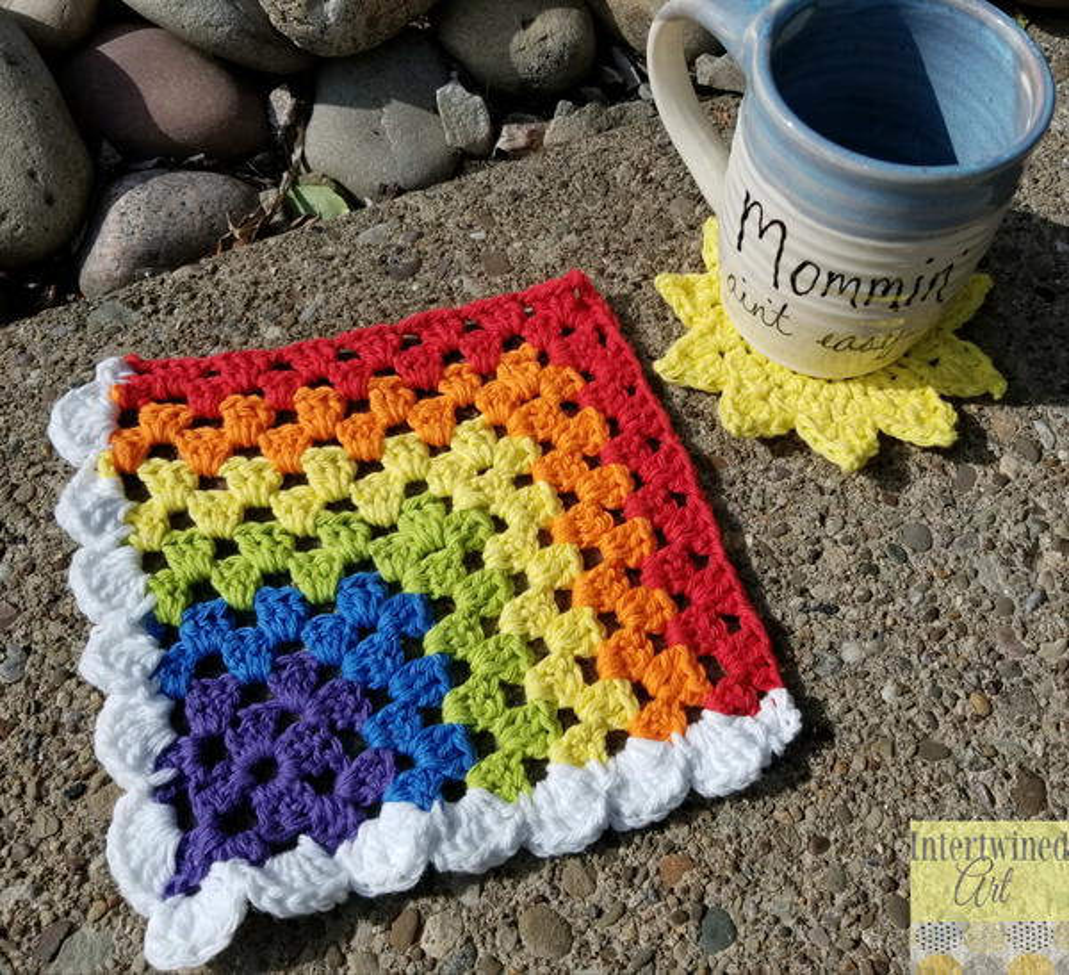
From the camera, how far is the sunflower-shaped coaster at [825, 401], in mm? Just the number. 628
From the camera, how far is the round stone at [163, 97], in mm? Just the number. 731
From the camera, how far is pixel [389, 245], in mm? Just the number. 686
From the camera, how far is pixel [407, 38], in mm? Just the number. 750
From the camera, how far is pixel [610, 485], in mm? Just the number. 616
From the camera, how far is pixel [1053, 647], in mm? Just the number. 603
